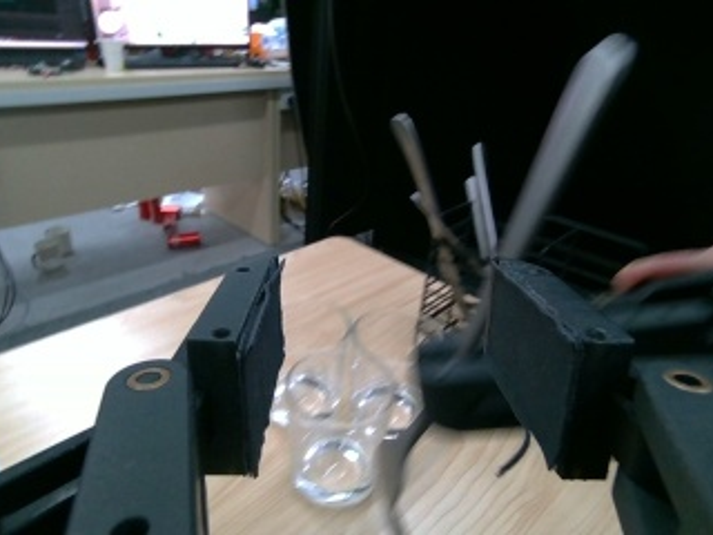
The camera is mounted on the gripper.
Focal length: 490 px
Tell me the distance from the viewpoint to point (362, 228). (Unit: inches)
71.1 in

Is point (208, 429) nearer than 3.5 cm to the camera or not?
no

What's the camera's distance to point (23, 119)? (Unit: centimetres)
131.4 cm

